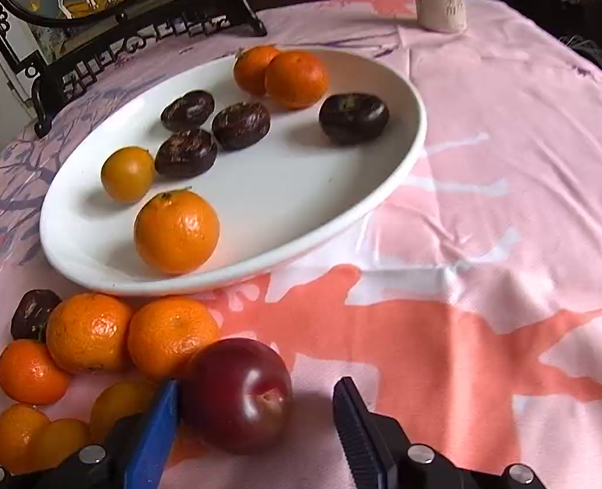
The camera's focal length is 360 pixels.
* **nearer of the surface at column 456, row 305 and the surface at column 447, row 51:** The surface at column 456, row 305
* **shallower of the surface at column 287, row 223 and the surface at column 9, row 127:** The surface at column 287, row 223
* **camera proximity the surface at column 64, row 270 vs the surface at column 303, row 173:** The surface at column 64, row 270
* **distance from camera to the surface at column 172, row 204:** 14.8 cm
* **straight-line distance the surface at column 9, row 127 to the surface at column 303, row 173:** 150.5 cm
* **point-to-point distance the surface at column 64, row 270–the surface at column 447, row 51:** 35.2 cm
